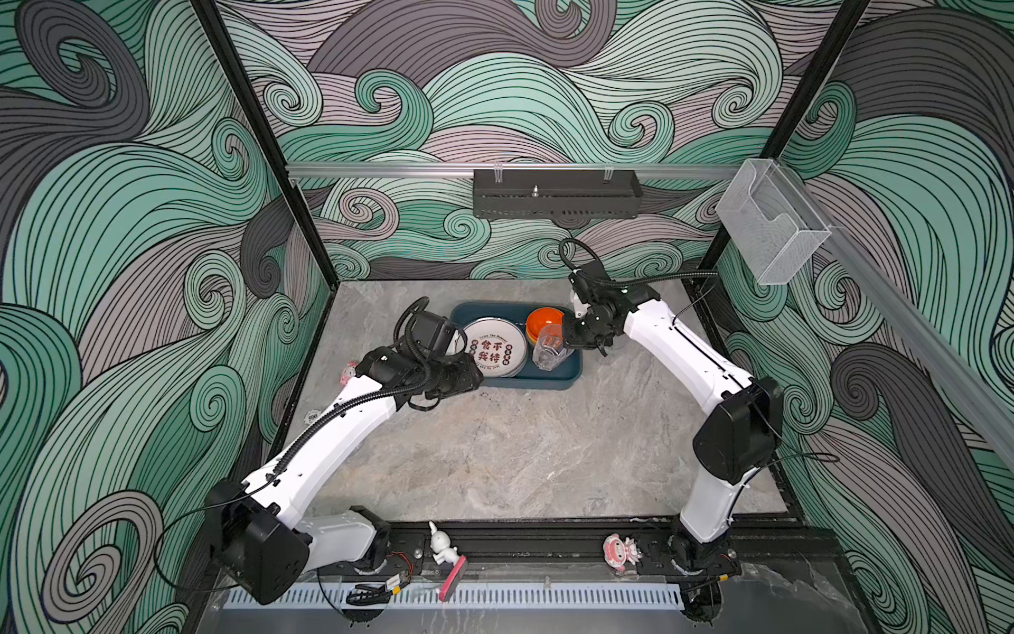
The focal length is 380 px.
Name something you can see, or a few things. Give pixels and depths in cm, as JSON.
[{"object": "white rabbit figurine", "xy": [443, 551], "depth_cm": 72.2}, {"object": "white slotted cable duct", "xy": [313, 596], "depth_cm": 70.7}, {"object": "black base rail", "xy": [486, 551], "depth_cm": 76.0}, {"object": "pink pig figurine", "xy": [618, 551], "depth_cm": 72.2}]
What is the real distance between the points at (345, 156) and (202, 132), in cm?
30.0
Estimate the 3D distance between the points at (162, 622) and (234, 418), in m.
0.342
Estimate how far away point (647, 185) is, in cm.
104.0
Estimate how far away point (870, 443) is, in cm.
71.3
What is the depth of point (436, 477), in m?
0.850
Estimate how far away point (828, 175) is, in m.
0.803
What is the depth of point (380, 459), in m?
0.876
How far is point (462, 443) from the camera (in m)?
0.915
